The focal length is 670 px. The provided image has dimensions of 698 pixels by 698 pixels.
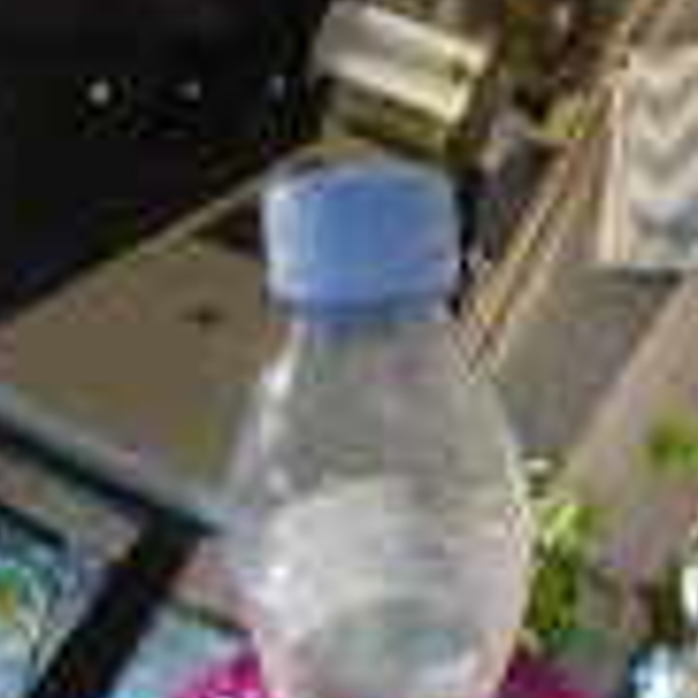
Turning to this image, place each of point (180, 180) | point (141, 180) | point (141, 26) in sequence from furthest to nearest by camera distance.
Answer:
point (180, 180)
point (141, 180)
point (141, 26)

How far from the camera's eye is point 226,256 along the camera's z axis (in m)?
3.784

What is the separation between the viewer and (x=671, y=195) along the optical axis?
3.586 ft

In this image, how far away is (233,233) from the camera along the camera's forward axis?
13.705ft

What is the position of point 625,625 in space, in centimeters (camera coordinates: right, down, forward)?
(23.6, 23.7, 50.8)

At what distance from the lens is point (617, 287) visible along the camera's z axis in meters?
1.382

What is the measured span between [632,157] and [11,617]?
1.727 meters

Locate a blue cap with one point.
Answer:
[364, 233]

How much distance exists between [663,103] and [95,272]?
263.1 centimetres

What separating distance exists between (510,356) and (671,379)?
421 mm

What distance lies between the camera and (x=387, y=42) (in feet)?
15.845

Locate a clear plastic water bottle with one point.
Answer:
(372,563)

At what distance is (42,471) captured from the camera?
1896 millimetres

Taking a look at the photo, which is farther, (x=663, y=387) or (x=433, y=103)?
(x=433, y=103)

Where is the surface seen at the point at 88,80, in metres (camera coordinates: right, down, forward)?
(-1.418, -1.453, 3.219)

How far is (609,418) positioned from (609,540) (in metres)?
0.332

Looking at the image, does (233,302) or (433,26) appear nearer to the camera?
(233,302)

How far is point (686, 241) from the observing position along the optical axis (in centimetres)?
115.4

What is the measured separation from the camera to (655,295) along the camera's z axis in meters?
1.351
